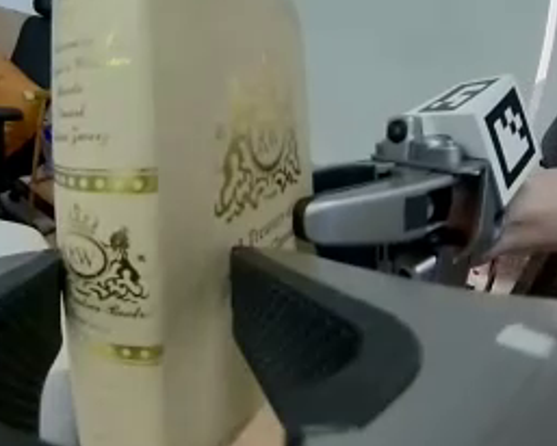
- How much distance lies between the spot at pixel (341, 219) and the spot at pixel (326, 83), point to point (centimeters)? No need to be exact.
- Estimated: 115cm.
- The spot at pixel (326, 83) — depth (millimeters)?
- 1205mm or so.
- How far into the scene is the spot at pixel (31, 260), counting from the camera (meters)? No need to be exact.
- 0.07m from the camera.
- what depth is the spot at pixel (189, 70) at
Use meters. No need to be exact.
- It's about 0.08m away.
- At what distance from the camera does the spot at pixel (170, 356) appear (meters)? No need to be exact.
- Roughly 0.10m.
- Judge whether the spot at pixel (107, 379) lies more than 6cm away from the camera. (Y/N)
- Y
